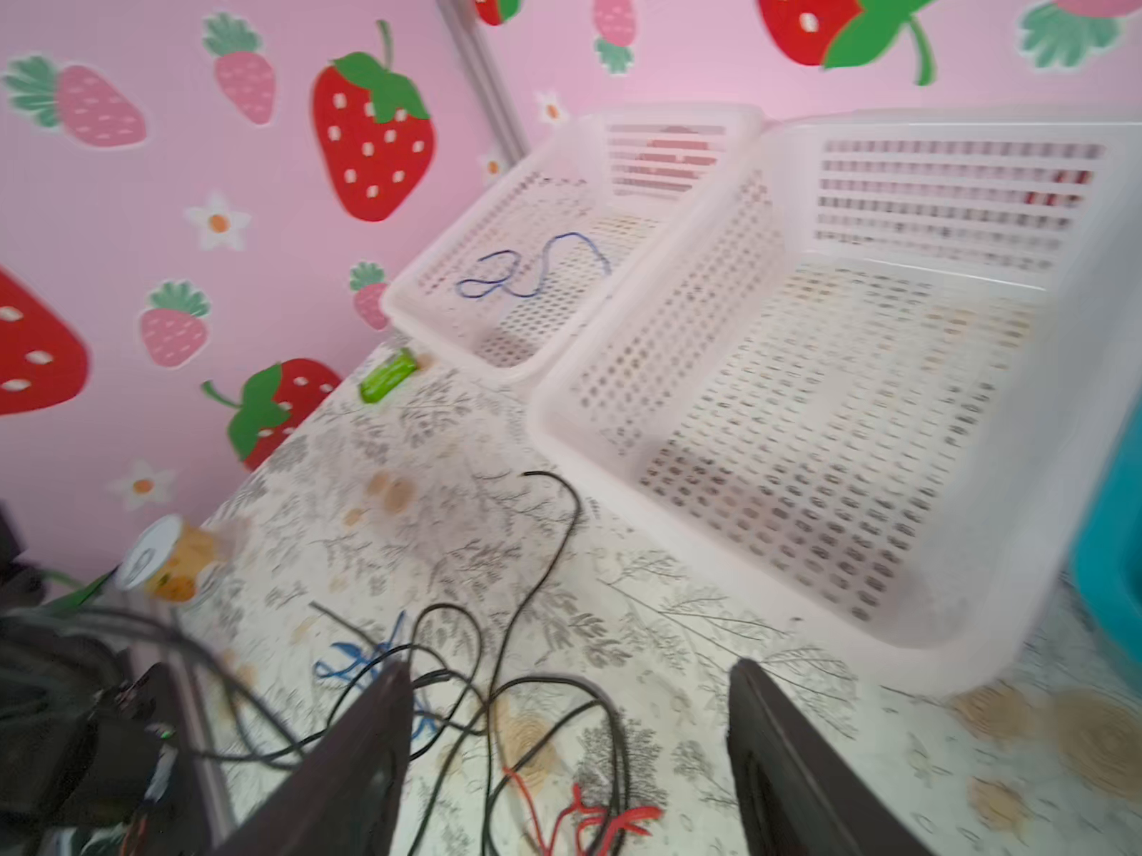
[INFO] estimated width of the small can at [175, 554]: 0.081 m.
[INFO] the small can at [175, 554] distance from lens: 0.476 m.
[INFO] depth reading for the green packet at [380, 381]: 0.591 m.
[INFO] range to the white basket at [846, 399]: 0.349 m.
